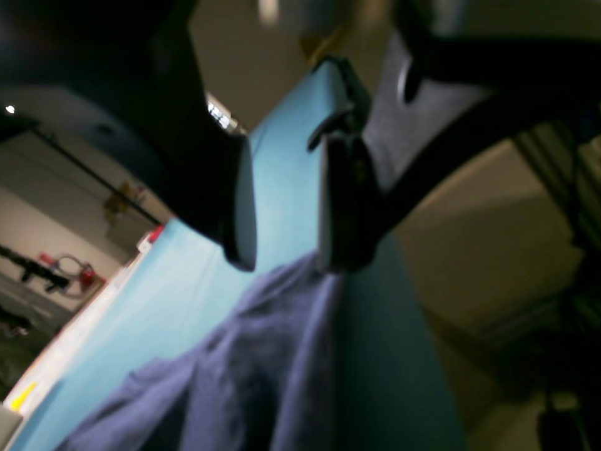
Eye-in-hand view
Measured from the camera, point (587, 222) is 25.2 in away.
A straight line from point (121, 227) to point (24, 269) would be 101.3 in long.
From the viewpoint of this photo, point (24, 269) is 65.9 in away.
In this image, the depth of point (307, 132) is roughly 17.4 in.
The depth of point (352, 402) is 4.7 in.
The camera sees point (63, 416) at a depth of 16.8 in.
